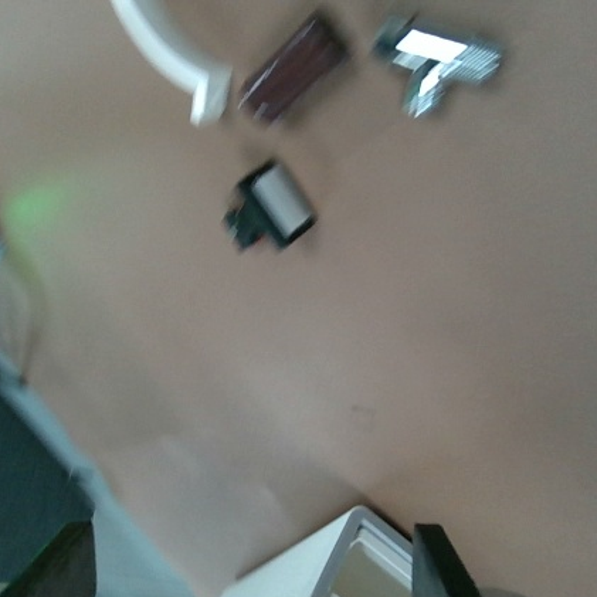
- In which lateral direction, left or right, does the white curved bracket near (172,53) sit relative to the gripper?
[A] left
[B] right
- A
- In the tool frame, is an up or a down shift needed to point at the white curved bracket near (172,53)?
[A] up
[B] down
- A
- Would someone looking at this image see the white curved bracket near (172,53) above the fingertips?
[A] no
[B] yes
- B
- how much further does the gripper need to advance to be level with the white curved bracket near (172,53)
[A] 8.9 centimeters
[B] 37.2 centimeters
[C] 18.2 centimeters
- C
